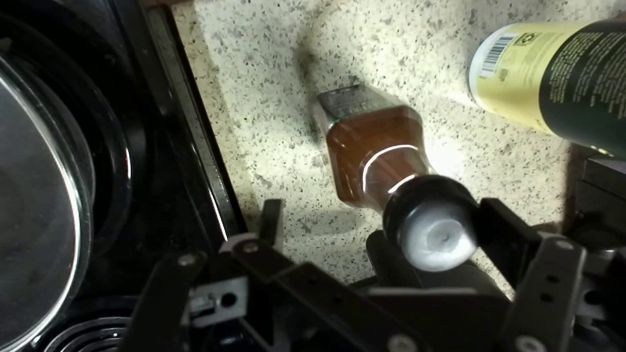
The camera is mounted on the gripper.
distance from camera to the point at (182, 247): 31.7 cm
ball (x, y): not visible
black cap visible: yes
the point at (378, 291) observed depth: 10.3 cm
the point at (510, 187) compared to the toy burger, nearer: not in view
